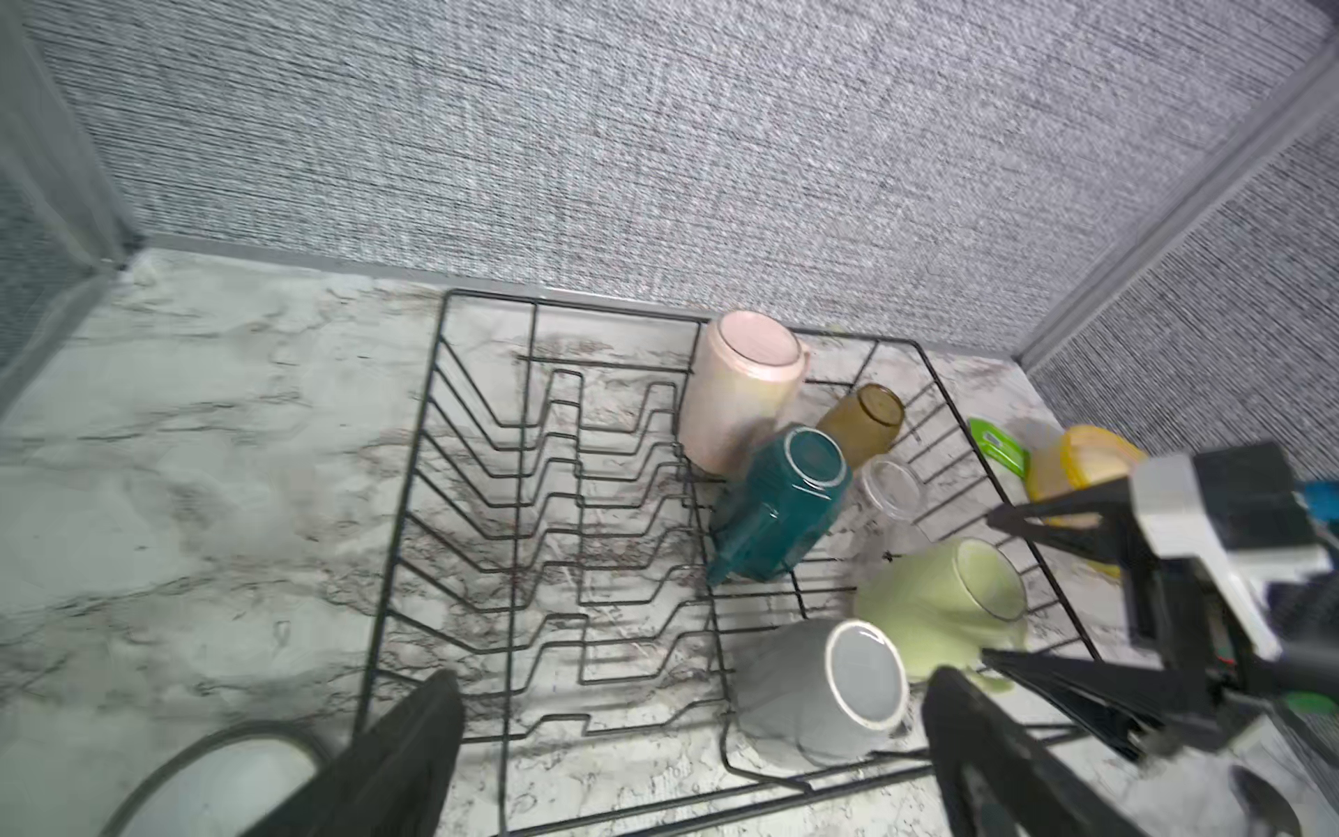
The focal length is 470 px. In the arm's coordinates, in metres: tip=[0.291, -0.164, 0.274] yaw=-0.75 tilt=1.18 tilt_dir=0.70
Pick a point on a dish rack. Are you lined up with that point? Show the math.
Dish rack: at (546, 591)
Where the gripper would land if lowered vertically: (561, 792)
Error right in the picture ≈ -0.030 m
Error up in the picture ≈ 0.114 m
Picture right, in the arm's axes = (cos(yaw), sin(yaw)) = (cos(-0.75), sin(-0.75)) = (0.732, -0.682)
Picture up, in the arm's axes = (-sin(yaw), cos(yaw)) = (0.682, 0.732)
Move = error right * picture right + error up * picture up = -0.030 * (0.732, -0.682) + 0.114 * (0.682, 0.732) = (0.056, 0.104) m
Goal = tip + move = (0.291, -0.164) + (0.056, 0.104) = (0.347, -0.060) m
Length of the move = sqrt(0.056^2 + 0.104^2) = 0.118 m
Lined up (within 0.02 m)? 0.118 >= 0.02, so no
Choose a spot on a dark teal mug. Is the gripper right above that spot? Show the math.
Dark teal mug: at (774, 513)
Where the gripper would land if lowered vertically: (561, 792)
Error right in the picture ≈ 0.107 m
Error up in the picture ≈ 0.137 m
Picture right, in the arm's axes = (cos(yaw), sin(yaw)) = (cos(-0.75), sin(-0.75)) = (0.732, -0.682)
Picture up, in the arm's axes = (-sin(yaw), cos(yaw)) = (0.682, 0.732)
Move = error right * picture right + error up * picture up = 0.107 * (0.732, -0.682) + 0.137 * (0.682, 0.732) = (0.172, 0.027) m
Goal = tip + move = (0.291, -0.164) + (0.172, 0.027) = (0.463, -0.137) m
Length of the move = sqrt(0.172^2 + 0.027^2) = 0.174 m
Lined up (within 0.02 m)? 0.174 >= 0.02, so no
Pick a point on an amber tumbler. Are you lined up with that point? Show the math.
Amber tumbler: at (862, 423)
Where the gripper would land if lowered vertically: (561, 792)
Error right in the picture ≈ 0.212 m
Error up in the picture ≈ 0.245 m
Picture right, in the arm's axes = (cos(yaw), sin(yaw)) = (cos(-0.75), sin(-0.75)) = (0.732, -0.682)
Picture up, in the arm's axes = (-sin(yaw), cos(yaw)) = (0.682, 0.732)
Move = error right * picture right + error up * picture up = 0.212 * (0.732, -0.682) + 0.245 * (0.682, 0.732) = (0.322, 0.035) m
Goal = tip + move = (0.291, -0.164) + (0.322, 0.035) = (0.613, -0.129) m
Length of the move = sqrt(0.322^2 + 0.035^2) = 0.324 m
Lined up (within 0.02 m)? 0.324 >= 0.02, so no
